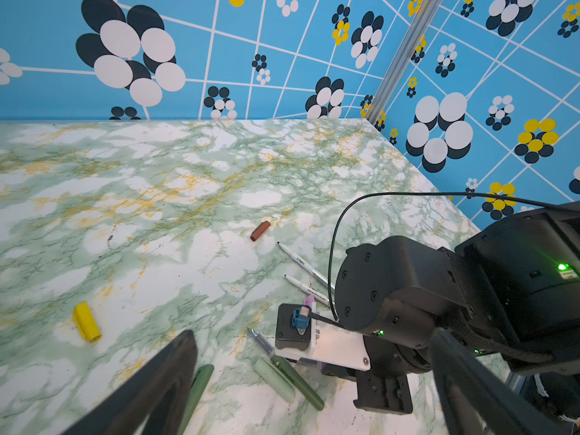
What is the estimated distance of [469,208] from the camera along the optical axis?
27.13 inches

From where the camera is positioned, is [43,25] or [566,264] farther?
[43,25]

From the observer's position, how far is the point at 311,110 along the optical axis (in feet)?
2.455

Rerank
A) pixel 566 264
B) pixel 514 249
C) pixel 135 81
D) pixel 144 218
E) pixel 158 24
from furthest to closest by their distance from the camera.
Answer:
pixel 135 81, pixel 158 24, pixel 144 218, pixel 514 249, pixel 566 264

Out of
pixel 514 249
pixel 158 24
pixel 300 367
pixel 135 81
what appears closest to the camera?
pixel 514 249

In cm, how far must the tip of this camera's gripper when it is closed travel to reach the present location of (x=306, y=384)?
25.0

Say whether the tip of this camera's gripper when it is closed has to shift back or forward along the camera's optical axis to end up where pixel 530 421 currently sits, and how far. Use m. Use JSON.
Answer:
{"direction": "back", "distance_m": 0.041}

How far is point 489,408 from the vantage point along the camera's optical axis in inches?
2.48

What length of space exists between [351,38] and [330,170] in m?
0.361

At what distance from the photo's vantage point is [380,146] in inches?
29.79

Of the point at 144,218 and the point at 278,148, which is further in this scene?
the point at 278,148

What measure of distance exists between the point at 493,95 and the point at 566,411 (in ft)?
2.102

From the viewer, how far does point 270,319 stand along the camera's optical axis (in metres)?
0.345

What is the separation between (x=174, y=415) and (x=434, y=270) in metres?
0.147

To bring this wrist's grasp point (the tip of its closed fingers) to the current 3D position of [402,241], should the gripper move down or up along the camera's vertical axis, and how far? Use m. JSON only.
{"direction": "up", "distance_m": 0.030}

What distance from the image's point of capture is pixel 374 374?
231 millimetres

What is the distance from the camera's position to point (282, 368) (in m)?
0.306

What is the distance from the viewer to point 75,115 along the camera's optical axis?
48.6 centimetres

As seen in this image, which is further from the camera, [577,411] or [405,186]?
[405,186]

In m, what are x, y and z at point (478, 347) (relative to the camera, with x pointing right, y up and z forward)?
(0.116, -0.075, 0.144)

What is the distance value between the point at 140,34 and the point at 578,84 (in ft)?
2.944

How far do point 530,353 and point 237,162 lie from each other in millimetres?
492

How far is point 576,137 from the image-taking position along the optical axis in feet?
1.574

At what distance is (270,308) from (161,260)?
0.162 m

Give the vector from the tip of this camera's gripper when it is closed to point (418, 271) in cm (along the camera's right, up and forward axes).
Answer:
(7.0, 1.5, 4.5)

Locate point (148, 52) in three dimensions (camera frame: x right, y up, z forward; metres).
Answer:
(-0.264, 0.291, 0.464)

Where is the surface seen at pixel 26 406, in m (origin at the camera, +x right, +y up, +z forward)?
(-0.229, -0.153, 0.249)
